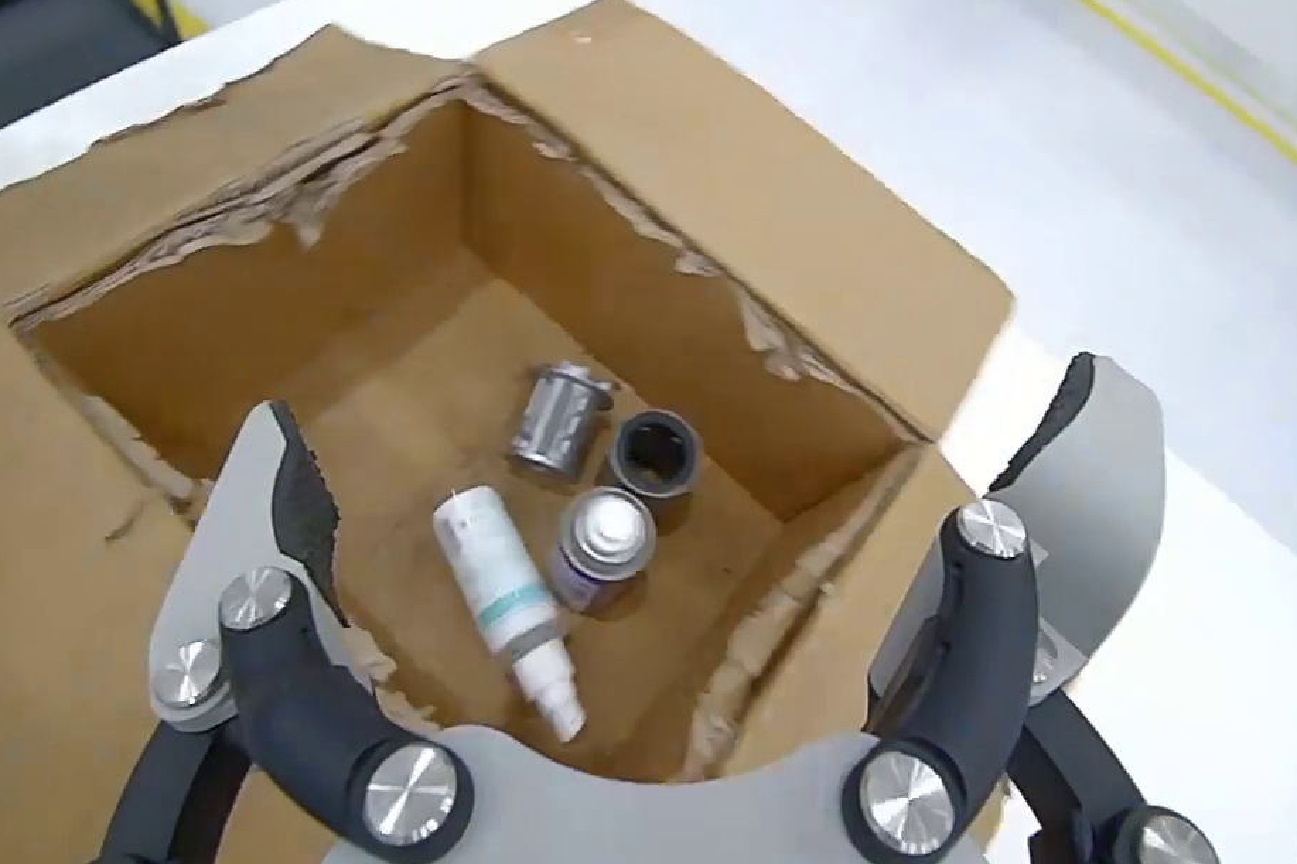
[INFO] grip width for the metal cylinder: 1.7 inches
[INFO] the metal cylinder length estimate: 2.5 inches
